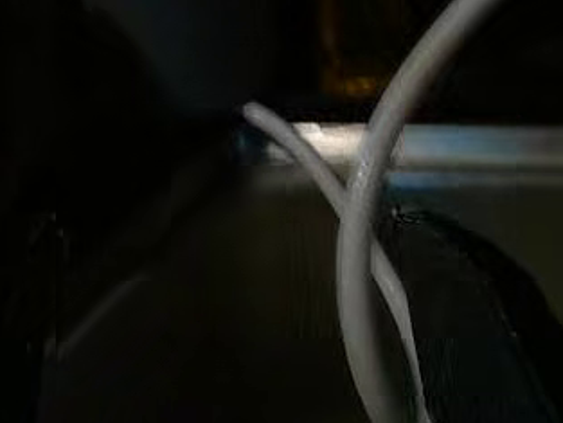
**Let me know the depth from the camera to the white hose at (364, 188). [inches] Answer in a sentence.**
Looking through the camera, the white hose at (364, 188) is about 10 in away.

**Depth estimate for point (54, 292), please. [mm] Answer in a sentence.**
The range from the camera to point (54, 292) is 99 mm.

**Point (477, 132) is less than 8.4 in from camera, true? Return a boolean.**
false

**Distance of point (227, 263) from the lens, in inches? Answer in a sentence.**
In this image, the depth of point (227, 263) is roughly 15 in.

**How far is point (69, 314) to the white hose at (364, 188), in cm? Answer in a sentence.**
The actual distance between point (69, 314) and the white hose at (364, 188) is close to 14 cm.

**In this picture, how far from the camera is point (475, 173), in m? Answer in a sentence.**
The camera is separated from point (475, 173) by 0.37 m.

